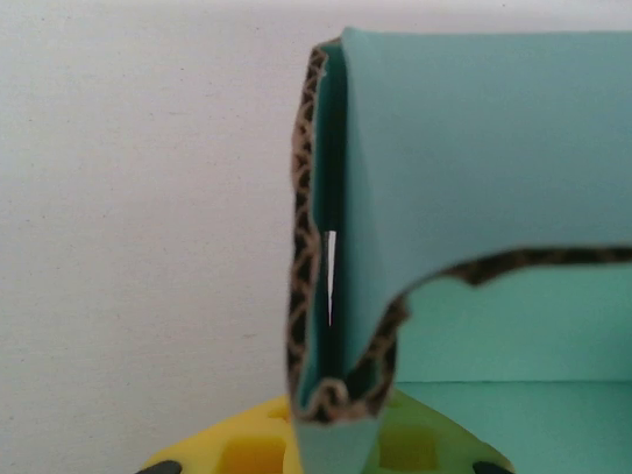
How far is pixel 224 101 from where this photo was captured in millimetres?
139

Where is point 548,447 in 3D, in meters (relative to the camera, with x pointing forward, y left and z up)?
(0.124, -0.065, -0.059)

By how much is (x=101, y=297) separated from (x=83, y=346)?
1.3 cm

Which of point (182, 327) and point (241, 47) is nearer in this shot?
point (182, 327)

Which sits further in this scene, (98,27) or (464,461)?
(98,27)

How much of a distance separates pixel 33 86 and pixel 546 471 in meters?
0.176

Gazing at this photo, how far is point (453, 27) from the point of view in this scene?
0.566 feet

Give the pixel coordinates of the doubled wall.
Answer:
(326, 312)

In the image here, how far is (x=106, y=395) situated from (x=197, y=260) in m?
0.040

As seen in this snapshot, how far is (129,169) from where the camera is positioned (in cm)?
12.6

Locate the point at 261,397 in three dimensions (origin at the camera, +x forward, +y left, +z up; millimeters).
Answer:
(122, 15, -43)

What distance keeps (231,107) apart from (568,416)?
133 mm

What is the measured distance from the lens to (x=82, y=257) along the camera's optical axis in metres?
0.118

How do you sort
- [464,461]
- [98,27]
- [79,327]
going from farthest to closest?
[98,27] → [79,327] → [464,461]

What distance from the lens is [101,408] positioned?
111 millimetres

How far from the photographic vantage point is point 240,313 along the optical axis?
12.5 cm

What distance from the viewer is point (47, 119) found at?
0.406 feet

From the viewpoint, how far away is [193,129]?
134 millimetres
